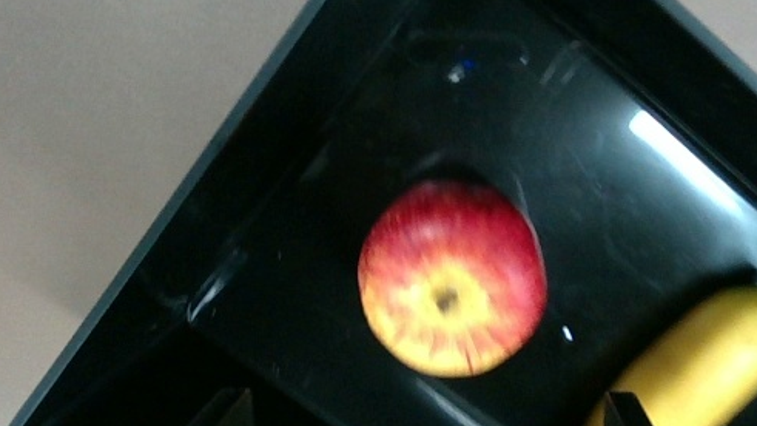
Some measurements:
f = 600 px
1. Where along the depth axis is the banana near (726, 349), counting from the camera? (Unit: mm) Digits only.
247
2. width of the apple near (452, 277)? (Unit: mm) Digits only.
71
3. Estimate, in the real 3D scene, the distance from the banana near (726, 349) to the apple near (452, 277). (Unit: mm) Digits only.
124
